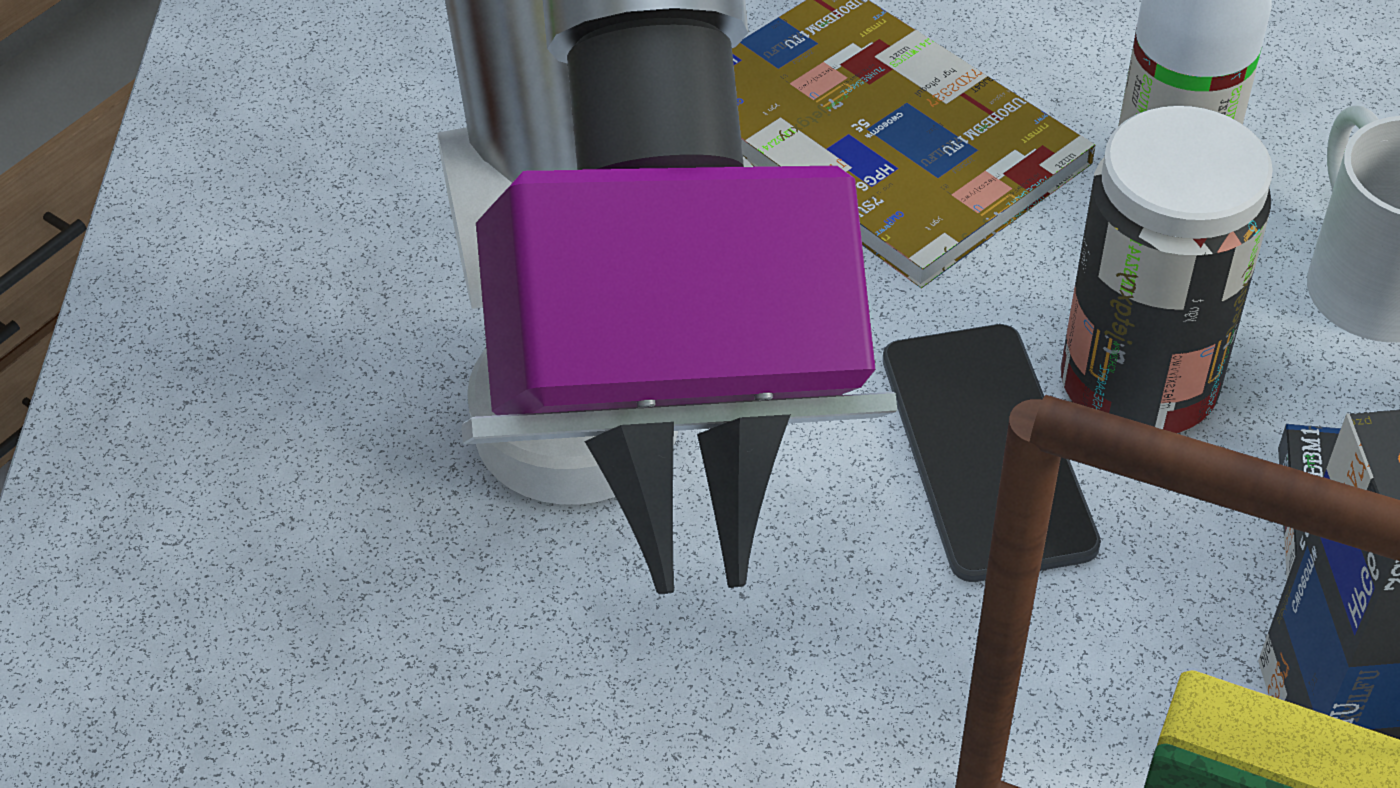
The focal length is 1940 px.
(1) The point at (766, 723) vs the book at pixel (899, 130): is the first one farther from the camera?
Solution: no
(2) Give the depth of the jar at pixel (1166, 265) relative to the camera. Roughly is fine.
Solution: Roughly 830 mm from the viewpoint.
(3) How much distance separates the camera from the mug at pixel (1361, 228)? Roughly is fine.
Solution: Somewhere near 918 mm.
